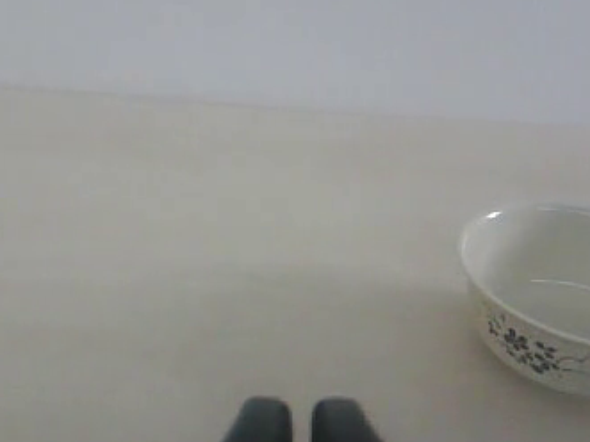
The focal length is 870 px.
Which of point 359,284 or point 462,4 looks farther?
point 462,4

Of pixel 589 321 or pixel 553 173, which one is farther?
pixel 553 173

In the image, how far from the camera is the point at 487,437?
1.264ft

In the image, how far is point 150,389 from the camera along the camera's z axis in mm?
402

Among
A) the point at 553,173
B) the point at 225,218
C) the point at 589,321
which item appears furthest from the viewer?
the point at 553,173

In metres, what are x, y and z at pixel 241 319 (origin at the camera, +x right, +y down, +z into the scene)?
(-0.027, 0.051, 0.449)

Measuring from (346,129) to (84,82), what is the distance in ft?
0.68

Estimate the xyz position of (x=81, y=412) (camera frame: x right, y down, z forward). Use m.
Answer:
(-0.094, 0.085, 0.387)

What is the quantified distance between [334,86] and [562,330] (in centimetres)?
31.5

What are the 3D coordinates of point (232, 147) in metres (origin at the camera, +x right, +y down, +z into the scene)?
(-0.044, -0.053, 0.630)

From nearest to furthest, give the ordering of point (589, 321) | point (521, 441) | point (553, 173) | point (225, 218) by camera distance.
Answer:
point (521, 441), point (589, 321), point (225, 218), point (553, 173)

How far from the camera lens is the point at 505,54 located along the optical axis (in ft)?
2.23

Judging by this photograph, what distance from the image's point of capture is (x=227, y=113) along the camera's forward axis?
26.98 inches

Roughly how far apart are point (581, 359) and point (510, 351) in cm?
3.8

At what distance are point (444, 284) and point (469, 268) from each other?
2.62 inches

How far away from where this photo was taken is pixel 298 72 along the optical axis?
2.260 ft

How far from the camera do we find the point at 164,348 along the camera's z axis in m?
0.43

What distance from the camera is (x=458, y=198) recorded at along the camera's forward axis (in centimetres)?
58.5

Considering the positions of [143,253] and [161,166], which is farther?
[161,166]

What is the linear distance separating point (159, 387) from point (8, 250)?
145 mm

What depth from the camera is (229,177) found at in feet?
1.94

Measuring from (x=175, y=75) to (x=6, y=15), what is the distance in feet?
0.42

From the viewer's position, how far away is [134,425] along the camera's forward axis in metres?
0.38
